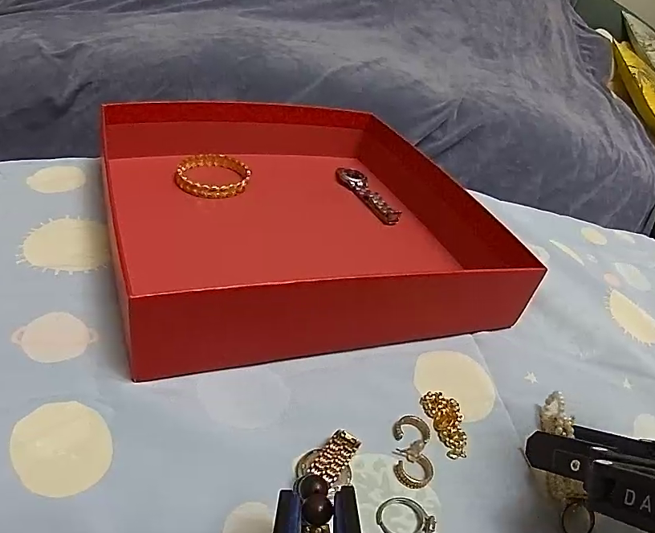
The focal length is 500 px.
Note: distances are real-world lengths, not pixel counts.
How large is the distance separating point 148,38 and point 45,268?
2.189 feet

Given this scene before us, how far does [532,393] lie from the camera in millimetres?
268

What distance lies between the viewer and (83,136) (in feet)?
2.46

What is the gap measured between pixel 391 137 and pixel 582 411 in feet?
0.90

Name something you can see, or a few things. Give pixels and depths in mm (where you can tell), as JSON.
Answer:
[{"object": "silver link wristwatch", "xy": [366, 192], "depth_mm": 406}, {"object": "orange-gold openwork bangle", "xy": [212, 175]}]

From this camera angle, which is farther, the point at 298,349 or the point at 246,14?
the point at 246,14

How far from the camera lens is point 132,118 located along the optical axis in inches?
14.11

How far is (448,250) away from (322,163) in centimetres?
14.5

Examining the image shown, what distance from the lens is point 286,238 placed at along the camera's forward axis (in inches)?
13.01

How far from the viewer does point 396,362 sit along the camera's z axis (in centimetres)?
25.8

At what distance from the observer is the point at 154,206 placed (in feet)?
1.07

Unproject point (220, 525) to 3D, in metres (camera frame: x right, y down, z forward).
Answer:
(-0.040, 0.094, 0.162)

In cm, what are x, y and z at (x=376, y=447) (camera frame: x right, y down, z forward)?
(2.2, 8.0, 21.0)

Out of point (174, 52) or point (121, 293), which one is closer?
point (121, 293)

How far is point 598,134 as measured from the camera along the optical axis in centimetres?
108.4

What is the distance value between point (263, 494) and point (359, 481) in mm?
42

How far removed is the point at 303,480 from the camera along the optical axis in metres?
0.18

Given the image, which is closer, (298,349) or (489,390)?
(298,349)
